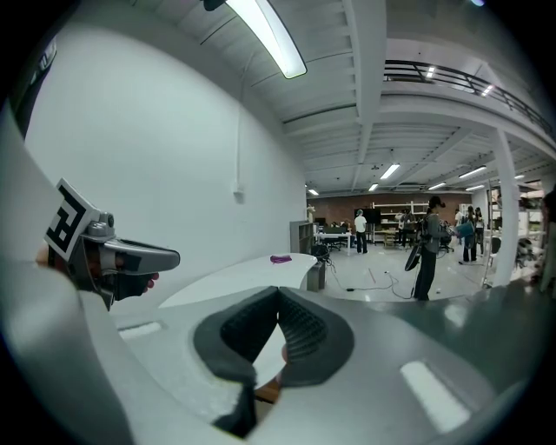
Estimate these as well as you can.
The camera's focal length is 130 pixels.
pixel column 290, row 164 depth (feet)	7
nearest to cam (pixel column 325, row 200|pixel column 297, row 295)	pixel column 297, row 295
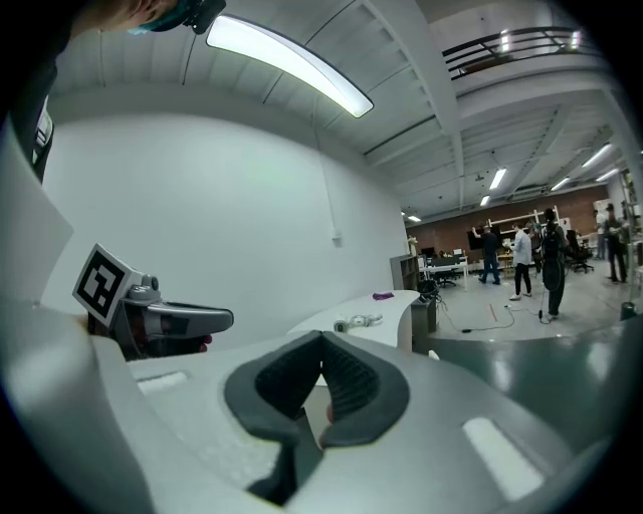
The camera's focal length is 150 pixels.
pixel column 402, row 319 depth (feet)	3
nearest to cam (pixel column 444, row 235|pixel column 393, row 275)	pixel column 393, row 275
